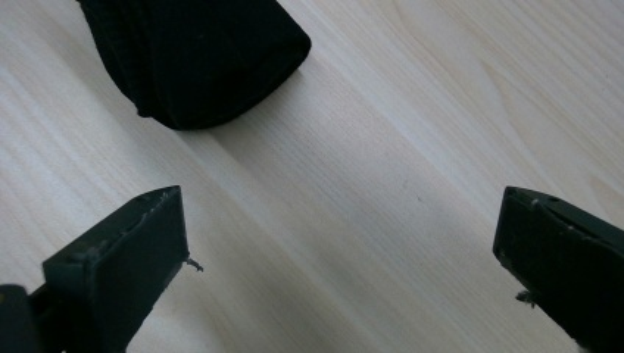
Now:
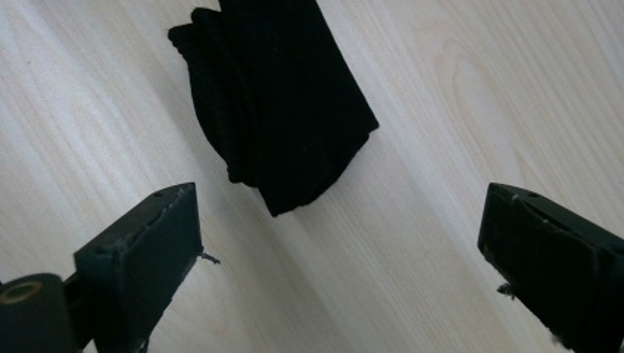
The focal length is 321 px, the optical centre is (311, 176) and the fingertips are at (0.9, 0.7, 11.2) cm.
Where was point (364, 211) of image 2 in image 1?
[320, 146]
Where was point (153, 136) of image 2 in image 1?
[61, 100]
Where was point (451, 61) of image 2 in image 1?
out of view
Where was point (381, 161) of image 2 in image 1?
[329, 90]
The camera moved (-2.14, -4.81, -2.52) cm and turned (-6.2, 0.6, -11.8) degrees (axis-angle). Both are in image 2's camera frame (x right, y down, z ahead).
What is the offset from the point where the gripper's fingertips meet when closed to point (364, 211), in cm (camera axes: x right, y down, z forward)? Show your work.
In image 1: (320, 146)
Lens distortion: small
Without the rotation = (320, 146) rotated by (6.2, -0.6, 11.8) degrees = (326, 113)
Parallax in y = 113 - 211 = -98 px
Pixels from centre = 113 - 176 = -63 px
Depth = (focal length · move down - pixels from centre · move ahead) / parallax = (321 · (-4.81) - (-63) · (-2.52)) / (-98) = (-1544.01 - 158.76) / (-98) = -1702.77 / (-98) = 17.4 cm
Right of the camera = (x - centre x) · depth / focal length = (364 - 311) · 17.4 / 321 = 2.9 cm
Down from the camera = (y - centre y) · depth / focal length = (211 - 176) · 17.4 / 321 = 1.9 cm
Offset = (right, down, depth) - fingertips = (2.9, 1.9, 17.4) - (0.9, 0.7, 11.2) = (2.0, 1.2, 6.2) cm
Would closing now pinch that exact spot? no
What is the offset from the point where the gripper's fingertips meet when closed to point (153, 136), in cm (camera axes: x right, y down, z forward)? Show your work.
In image 1: (61, 100)
Lens distortion: small
Without the rotation = (61, 100) rotated by (6.2, -0.6, 11.8) degrees = (71, 8)
Parallax in y = 8 - 136 = -128 px
Pixels from centre = 8 - 176 = -168 px
Depth = (focal length · move down - pixels from centre · move ahead) / parallax = (321 · (-4.81) - (-168) · (-2.52)) / (-128) = (-1544.01 - 423.36) / (-128) = -1967.37 / (-128) = 15.4 cm
Right of the camera = (x - centre x) · depth / focal length = (153 - 311) · 15.4 / 321 = -7.6 cm
Down from the camera = (y - centre y) · depth / focal length = (136 - 176) · 15.4 / 321 = -1.9 cm
Offset = (right, down, depth) - fingertips = (-7.6, -1.9, 15.4) - (0.9, 0.7, 11.2) = (-8.5, -2.6, 4.2) cm
Would closing now pinch that exact spot? no
